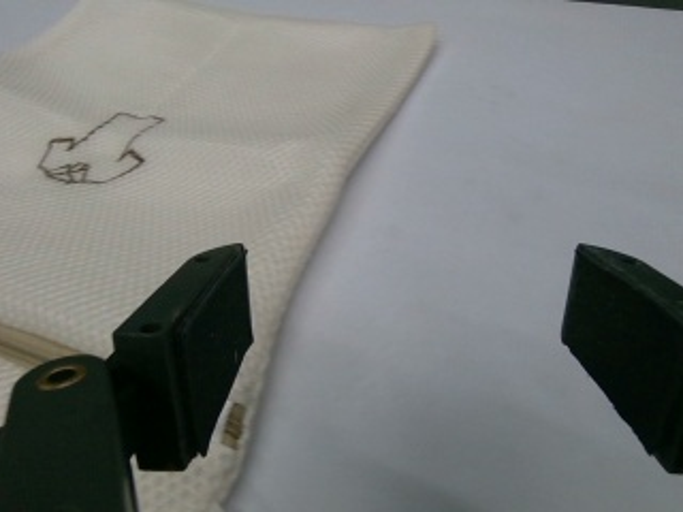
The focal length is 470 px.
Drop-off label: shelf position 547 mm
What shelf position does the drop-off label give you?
The label gives a shelf position of 547 mm.
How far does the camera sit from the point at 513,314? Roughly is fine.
Approx. 18 centimetres.
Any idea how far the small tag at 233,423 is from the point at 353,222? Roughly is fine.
Approx. 10 centimetres.
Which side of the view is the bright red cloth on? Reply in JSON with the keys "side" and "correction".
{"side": "left", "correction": "The cloth is cream or off-white, not bright red."}
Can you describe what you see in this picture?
Your two dark gripper fingers are open above a pale surface, with a cream textile that has a brown line design lying on the left.
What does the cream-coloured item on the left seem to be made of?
It seems to be made of a woven mesh fabric.
